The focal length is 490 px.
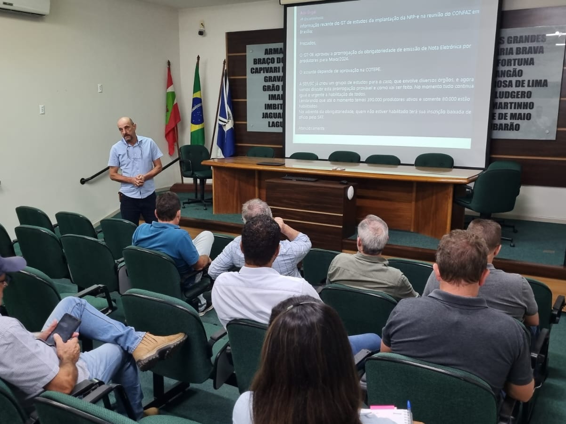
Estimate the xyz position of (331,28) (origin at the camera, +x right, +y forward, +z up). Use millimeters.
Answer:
(678, 6869, 2574)

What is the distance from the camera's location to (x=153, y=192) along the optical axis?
497 centimetres

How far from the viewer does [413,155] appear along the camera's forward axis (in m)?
6.69

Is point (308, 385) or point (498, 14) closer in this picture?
point (308, 385)

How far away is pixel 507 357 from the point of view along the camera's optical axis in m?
1.72

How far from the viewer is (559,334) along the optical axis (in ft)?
12.4

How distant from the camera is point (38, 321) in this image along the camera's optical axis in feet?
8.52

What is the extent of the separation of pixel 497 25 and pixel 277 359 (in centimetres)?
605

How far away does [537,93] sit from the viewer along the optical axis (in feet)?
19.7

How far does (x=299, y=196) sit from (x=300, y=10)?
326 cm

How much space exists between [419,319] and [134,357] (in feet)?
4.05

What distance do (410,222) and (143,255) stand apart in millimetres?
3305

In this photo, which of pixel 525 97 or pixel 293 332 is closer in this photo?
pixel 293 332

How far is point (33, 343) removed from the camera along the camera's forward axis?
5.55ft

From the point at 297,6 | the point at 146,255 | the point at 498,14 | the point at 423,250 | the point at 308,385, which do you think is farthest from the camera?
the point at 297,6

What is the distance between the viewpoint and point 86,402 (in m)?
1.36

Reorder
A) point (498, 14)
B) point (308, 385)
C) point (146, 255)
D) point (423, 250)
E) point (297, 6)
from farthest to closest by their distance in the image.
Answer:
1. point (297, 6)
2. point (498, 14)
3. point (423, 250)
4. point (146, 255)
5. point (308, 385)

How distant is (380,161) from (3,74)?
4.75 metres

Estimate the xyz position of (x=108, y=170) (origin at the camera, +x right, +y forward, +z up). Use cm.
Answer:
(-260, 717, 61)

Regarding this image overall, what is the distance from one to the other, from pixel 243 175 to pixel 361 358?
435 centimetres

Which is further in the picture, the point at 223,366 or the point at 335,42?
the point at 335,42

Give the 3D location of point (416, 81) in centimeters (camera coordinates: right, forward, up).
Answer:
(174, 647, 171)

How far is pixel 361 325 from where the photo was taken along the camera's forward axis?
247cm
